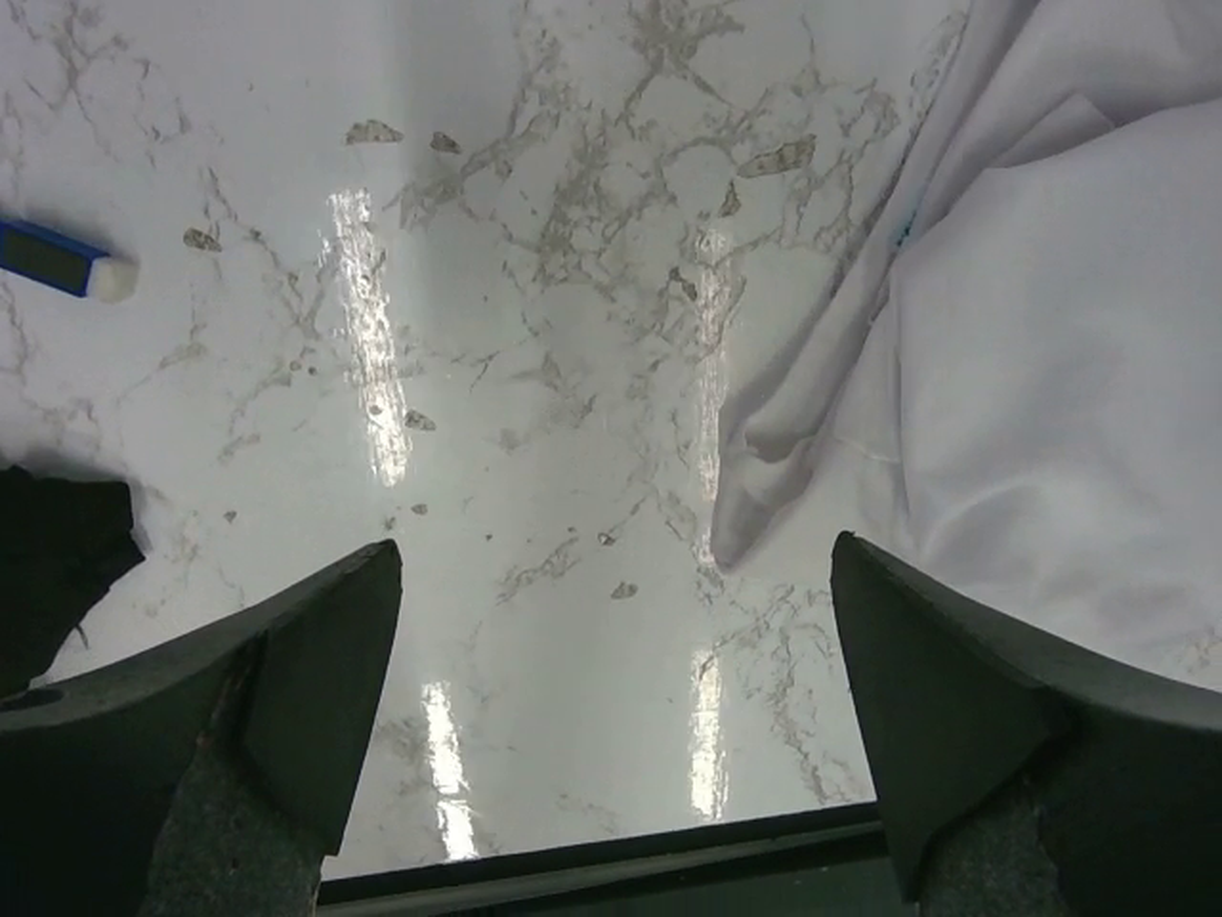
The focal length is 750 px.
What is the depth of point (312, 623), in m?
0.106
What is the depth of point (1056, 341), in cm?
25.0
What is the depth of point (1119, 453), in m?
0.272
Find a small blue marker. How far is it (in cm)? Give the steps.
Pixel: (35, 253)
Edge pixels: (55, 286), (72, 240)
Span in the image = sqrt((72 - 55)^2 + (286 - 240)^2) = 49 px
Actual span ≈ 1.4 cm
Distance from the camera = focal length * actual span / span in the image = 750 * 1.4 / 49 = 21.4 cm
